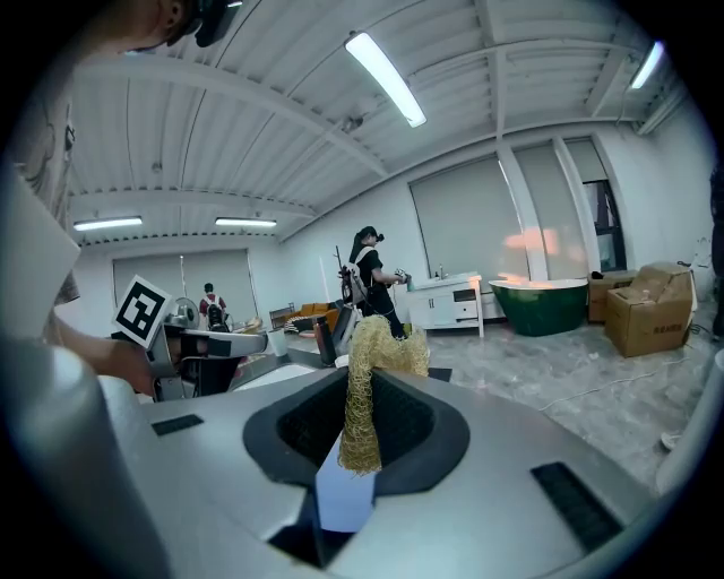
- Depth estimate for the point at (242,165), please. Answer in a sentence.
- The point at (242,165) sits 5.8 ft from the camera.
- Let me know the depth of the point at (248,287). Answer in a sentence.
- The point at (248,287) sits 13.6 ft from the camera.
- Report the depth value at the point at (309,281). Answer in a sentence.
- The estimated depth of the point at (309,281) from the camera is 14.1 ft.
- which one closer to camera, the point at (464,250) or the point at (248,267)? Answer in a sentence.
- Of the point at (248,267) and the point at (464,250), the one nearer the lens is the point at (464,250).
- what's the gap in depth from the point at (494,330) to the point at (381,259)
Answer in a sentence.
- With the point at (494,330) set to zero depth, the point at (381,259) sits at 4.1 ft.
